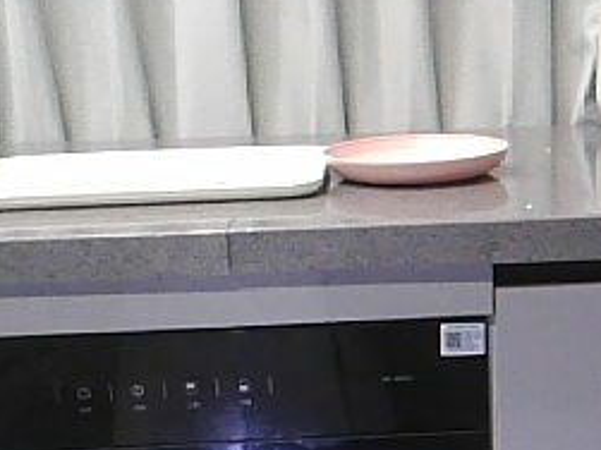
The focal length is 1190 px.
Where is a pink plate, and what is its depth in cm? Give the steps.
Position in the image: (398, 159)
Edge pixels: (329, 160), (501, 160)
Apparent span = 501 - 329 = 172 px
Actual span ≈ 18.1 cm
Depth = focal length * actual span / apparent span = 1190 * 18.1 / 172 = 125.2 cm
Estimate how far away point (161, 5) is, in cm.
152.8
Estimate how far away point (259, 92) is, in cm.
157.0
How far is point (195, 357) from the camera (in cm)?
104.8
